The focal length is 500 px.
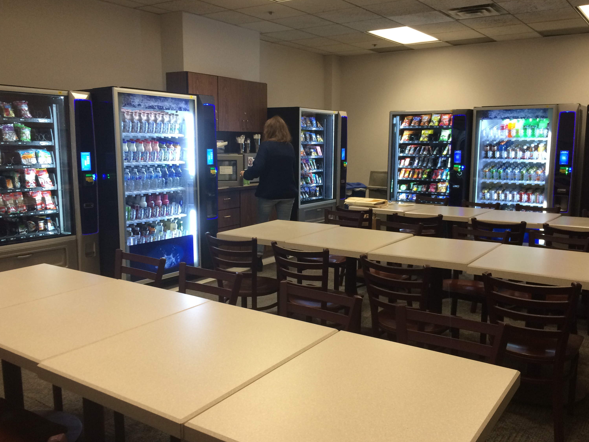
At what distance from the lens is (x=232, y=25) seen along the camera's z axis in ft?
21.9

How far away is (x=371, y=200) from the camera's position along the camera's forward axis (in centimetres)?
587

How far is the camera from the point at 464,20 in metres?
6.38

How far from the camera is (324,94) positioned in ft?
30.6

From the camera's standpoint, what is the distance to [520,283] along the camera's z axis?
3.64 m

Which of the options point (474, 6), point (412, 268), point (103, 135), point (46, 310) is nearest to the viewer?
point (46, 310)

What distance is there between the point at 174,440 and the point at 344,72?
8286mm

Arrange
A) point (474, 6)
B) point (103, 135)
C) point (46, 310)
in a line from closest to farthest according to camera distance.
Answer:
point (46, 310)
point (103, 135)
point (474, 6)

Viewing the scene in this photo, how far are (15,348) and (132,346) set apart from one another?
0.40 meters

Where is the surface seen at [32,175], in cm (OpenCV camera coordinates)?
(-226, -40, 435)

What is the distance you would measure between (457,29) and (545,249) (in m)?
4.45

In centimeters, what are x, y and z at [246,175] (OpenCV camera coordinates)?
(-56, -52, 580)

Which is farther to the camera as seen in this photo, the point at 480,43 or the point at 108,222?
the point at 480,43

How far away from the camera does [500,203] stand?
22.4 ft

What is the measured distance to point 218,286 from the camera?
10.1 feet

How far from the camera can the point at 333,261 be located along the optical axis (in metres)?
4.44

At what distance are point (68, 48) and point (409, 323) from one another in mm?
4500

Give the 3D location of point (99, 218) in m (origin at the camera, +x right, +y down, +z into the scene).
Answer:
(-1.88, -0.03, 4.86)

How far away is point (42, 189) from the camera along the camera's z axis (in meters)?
4.39

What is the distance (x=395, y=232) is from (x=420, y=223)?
1.10 feet

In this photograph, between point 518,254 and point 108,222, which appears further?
point 108,222

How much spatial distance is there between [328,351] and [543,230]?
368 centimetres

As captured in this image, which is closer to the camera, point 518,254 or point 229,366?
point 229,366
